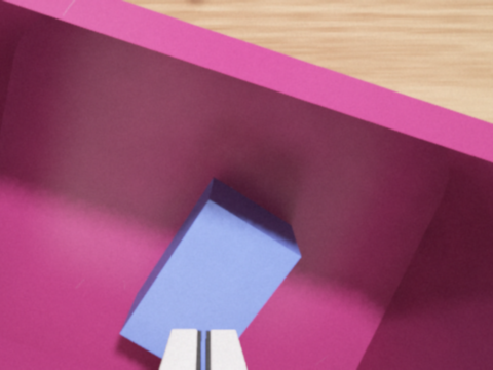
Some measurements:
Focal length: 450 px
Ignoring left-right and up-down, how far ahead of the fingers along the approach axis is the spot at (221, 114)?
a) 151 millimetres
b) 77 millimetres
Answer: b)
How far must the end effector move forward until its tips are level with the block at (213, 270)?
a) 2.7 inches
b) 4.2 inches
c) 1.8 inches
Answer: c)
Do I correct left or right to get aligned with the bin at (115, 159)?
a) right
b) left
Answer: b)
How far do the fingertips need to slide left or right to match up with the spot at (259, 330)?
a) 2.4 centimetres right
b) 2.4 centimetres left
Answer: a)
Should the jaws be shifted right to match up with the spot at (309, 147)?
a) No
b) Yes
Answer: b)
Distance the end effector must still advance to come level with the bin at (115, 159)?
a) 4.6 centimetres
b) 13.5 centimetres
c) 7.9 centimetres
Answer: c)
